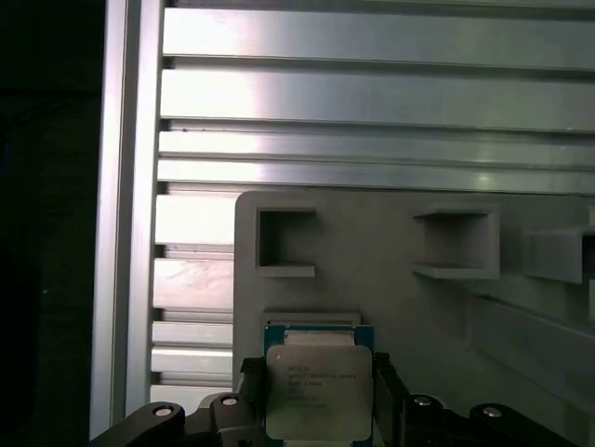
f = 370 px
Question: Which lies at the greater depth: the spot at (x=495, y=30) or the spot at (x=94, y=214)?
Answer: The spot at (x=94, y=214)

Question: Work out how far the spot at (x=297, y=282) is from the spot at (x=412, y=299). Answer in centimeters. No need to be exact.
Answer: 7 centimeters

Question: Is the spot at (x=50, y=269) more in the foreground than the spot at (x=297, y=282)? True or false?
Answer: False

